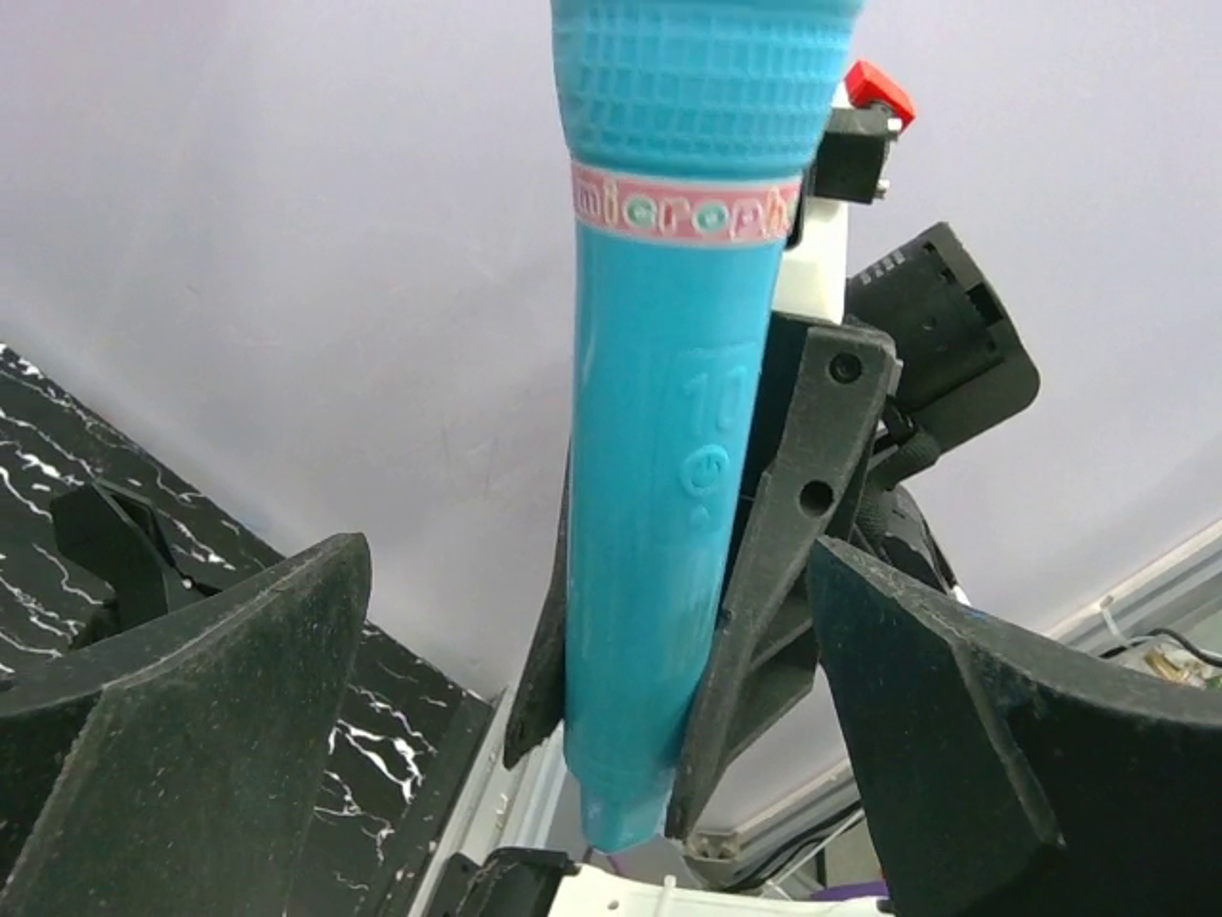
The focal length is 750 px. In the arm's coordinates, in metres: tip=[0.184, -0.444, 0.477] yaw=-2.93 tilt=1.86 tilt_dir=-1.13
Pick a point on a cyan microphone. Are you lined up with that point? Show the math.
Cyan microphone: at (678, 480)
Spot straight below the gripper: (587, 556)
Gap right in the picture: about -0.001 m
Gap up in the picture: about -0.009 m (measured parallel to the ground, though from here the point appears above the landing spot)
Picture right, in the arm's axes = (cos(yaw), sin(yaw)) = (cos(-2.93), sin(-2.93)) = (-0.978, -0.210)
Picture up, in the arm's axes = (-sin(yaw), cos(yaw)) = (0.210, -0.978)
Move = gap right * picture right + gap up * picture up = -0.001 * (-0.978, -0.210) + (-0.009) * (0.210, -0.978) = (-0.001, 0.009) m
Goal = tip + move = (0.184, -0.444) + (-0.001, 0.009) = (0.183, -0.435) m
Distance to move = sqrt((-0.001)^2 + 0.009^2) = 0.009 m
Lined up (within 0.02 m)? 0.009 < 0.02, so yes
